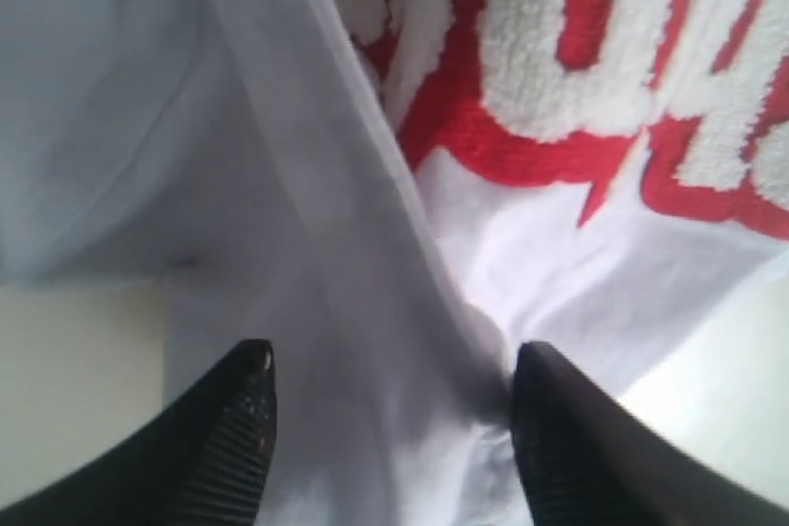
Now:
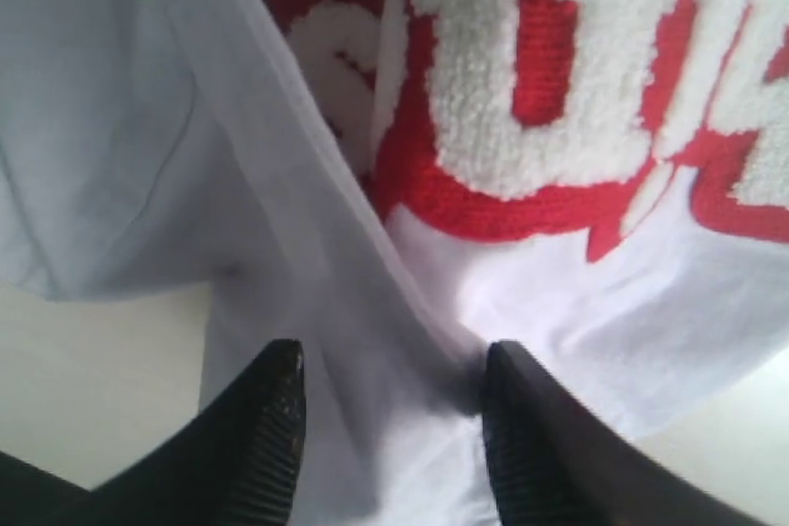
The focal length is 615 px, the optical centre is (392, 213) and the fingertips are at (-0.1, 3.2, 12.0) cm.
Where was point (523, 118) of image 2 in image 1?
[565, 62]
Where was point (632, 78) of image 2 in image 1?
[651, 34]
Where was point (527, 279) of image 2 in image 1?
[525, 241]
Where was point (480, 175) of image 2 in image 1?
[522, 116]
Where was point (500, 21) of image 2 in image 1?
out of view
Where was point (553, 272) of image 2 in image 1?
[547, 235]
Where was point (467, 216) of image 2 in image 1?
[502, 160]
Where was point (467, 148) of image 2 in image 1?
[512, 89]
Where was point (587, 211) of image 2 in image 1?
[596, 164]
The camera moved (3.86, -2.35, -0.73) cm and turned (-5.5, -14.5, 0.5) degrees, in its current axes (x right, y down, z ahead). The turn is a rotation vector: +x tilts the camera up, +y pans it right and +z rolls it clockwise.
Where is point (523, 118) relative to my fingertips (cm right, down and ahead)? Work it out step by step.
Match in image 1: (565, 62)
Lens distortion: small
Without the rotation = (565, 62) rotated by (5.5, 14.5, -0.5) degrees = (757, -27)
Disparity in x = 757 - 523 = 234 px
Pixels from centre = 757 - 392 = 365 px
Depth = (focal length × move right - pixels from centre × move ahead) / disparity = (615 × 3.86 - 365 × (-0.73)) / 234 = (2373.9 - (-266.45)) / 234 = 2640.35 / 234 = 11.3 cm
Right of the camera = (x - centre x) × depth / focal length = (523 - 392) × 11.3 / 615 = 2.4 cm
Down from the camera = (y - centre y) × depth / focal length = (118 - 213) × 11.3 / 615 = -1.7 cm
Offset = (right, down, depth) - fingertips = (2.4, -1.7, 11.3) - (-0.1, 3.2, 12.0) = (2.5, -4.9, -0.7) cm
Is that point where the fingertips would close? no
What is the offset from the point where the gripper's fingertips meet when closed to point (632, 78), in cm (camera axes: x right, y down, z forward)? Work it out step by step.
Match in image 1: (651, 34)
Lens distortion: small
Without the rotation = (651, 34) rotated by (5.5, 14.5, -0.5) degrees = (874, -71)
Disparity in x = 874 - 632 = 242 px
Pixels from centre = 874 - 392 = 482 px
Depth = (focal length × move right - pixels from centre × move ahead) / disparity = (615 × 3.86 - 482 × (-0.73)) / 242 = (2373.9 - (-351.86)) / 242 = 2725.76 / 242 = 11.3 cm
Right of the camera = (x - centre x) × depth / focal length = (632 - 392) × 11.3 / 615 = 4.4 cm
Down from the camera = (y - centre y) × depth / focal length = (78 - 213) × 11.3 / 615 = -2.5 cm
Offset = (right, down, depth) - fingertips = (4.4, -2.5, 11.3) - (-0.1, 3.2, 12.0) = (4.5, -5.7, -0.7) cm
Is that point where the fingertips would close? no
